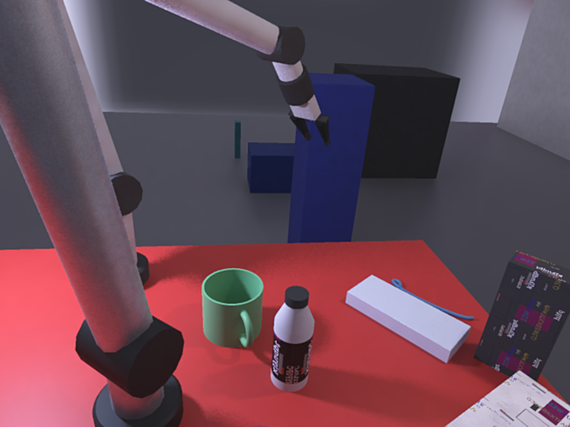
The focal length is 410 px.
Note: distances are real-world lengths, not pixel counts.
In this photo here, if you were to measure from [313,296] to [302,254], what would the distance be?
14.0 centimetres

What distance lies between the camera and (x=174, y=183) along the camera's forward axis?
2812 mm

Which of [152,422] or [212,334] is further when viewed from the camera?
[212,334]

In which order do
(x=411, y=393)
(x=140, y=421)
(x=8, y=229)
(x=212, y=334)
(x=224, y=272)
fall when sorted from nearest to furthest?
1. (x=140, y=421)
2. (x=411, y=393)
3. (x=212, y=334)
4. (x=224, y=272)
5. (x=8, y=229)

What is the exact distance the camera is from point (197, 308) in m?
0.680

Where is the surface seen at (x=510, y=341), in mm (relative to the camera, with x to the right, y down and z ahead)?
(317, 180, 571)

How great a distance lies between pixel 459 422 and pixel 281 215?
81.55 inches

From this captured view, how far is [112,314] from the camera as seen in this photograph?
1.231 feet

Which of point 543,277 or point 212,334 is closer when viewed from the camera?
point 543,277

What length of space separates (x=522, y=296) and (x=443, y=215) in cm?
219.9

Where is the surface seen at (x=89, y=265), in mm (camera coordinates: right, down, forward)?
(-164, 44, 341)

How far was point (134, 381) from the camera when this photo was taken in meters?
0.400

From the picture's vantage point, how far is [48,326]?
62.1 cm

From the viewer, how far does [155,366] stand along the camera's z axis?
423 millimetres

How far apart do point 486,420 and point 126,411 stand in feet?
1.285

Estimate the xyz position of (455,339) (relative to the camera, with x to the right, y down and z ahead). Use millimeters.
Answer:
(258, 191, 615)

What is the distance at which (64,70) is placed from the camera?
0.885 feet

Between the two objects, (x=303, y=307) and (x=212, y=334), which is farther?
(x=212, y=334)

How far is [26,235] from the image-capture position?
82.17 inches

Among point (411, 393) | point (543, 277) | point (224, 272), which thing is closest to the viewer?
point (543, 277)

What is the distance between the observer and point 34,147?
27.9cm

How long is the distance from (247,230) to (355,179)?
845 mm

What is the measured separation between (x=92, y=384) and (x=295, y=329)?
0.916 feet
